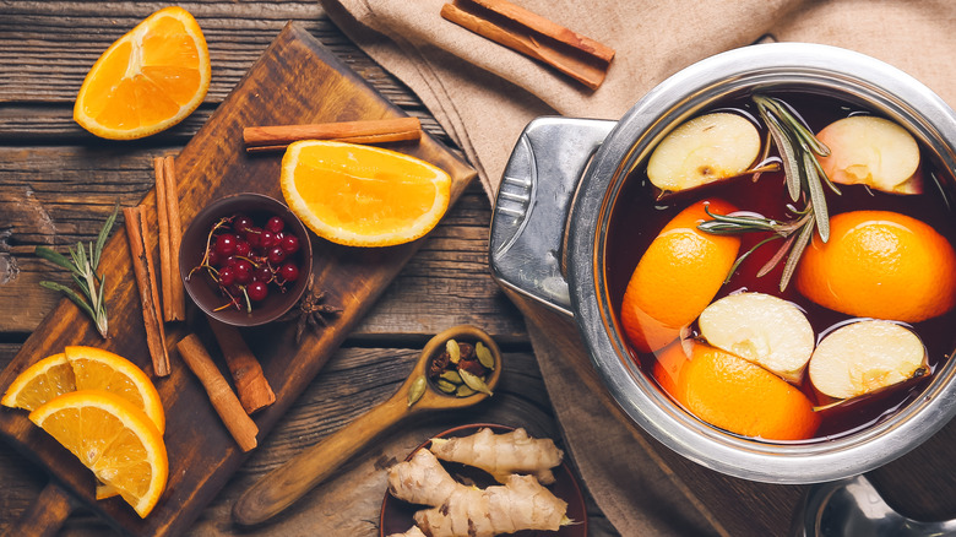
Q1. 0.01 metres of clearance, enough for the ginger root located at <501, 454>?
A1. No.

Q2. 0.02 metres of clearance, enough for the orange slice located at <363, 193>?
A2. No.

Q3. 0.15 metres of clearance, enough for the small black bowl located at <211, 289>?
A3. Yes.

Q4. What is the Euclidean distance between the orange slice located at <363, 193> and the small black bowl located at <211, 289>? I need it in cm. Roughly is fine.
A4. 9 centimetres.

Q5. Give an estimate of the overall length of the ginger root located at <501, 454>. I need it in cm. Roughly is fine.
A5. 6 centimetres.

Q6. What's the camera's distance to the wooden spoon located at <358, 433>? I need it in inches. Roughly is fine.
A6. 17 inches.

